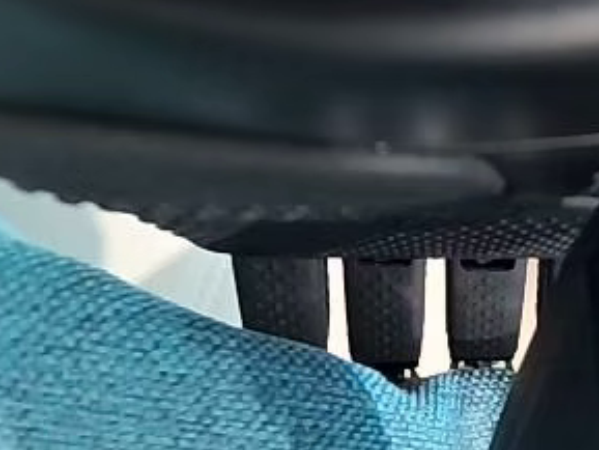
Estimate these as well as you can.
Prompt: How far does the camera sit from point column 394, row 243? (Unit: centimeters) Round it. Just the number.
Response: 10

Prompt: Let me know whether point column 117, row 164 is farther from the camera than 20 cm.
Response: No

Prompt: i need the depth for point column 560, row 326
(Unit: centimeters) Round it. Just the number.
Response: 7

